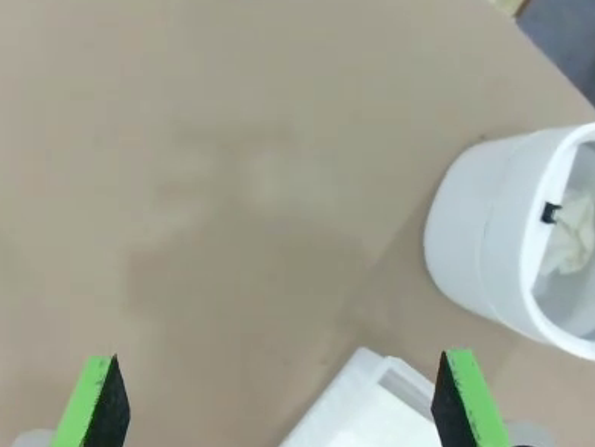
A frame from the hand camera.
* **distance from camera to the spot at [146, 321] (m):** 0.375
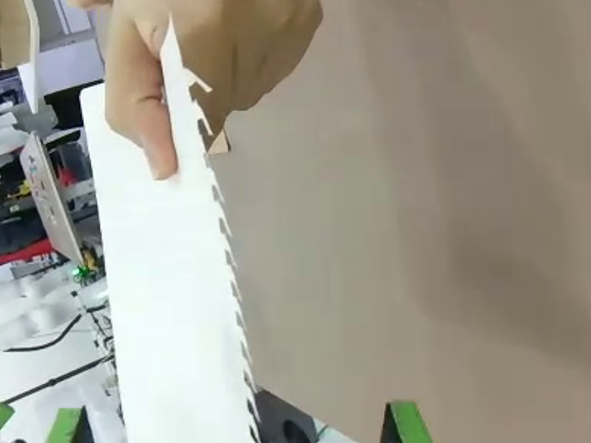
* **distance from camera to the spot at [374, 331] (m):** 0.447
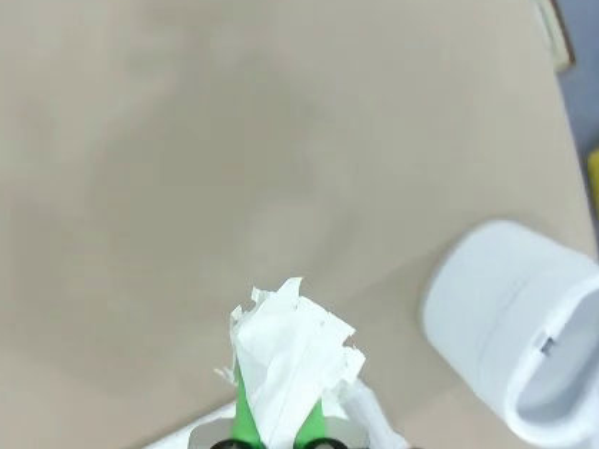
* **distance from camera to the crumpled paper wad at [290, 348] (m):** 0.132
